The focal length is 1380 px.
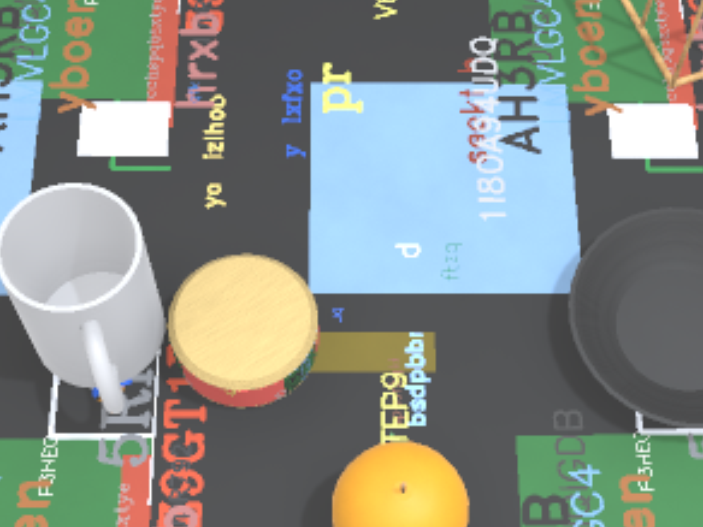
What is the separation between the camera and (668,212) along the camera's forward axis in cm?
82.7

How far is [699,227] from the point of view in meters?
0.829

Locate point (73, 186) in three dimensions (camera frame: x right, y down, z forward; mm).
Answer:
(-148, -41, 740)

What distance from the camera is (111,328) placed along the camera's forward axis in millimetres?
739

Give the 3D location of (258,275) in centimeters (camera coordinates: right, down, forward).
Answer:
(-5.3, 0.7, 79.4)

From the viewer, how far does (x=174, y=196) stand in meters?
0.858

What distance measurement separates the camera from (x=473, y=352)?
81.1 centimetres

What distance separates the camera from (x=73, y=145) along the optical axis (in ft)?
2.866

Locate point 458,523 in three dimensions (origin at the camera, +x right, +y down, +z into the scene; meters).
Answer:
(0.056, 0.135, 0.711)

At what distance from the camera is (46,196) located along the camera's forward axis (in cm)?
74.1

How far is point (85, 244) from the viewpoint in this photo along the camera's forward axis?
0.796 metres

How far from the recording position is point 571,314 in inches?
31.32
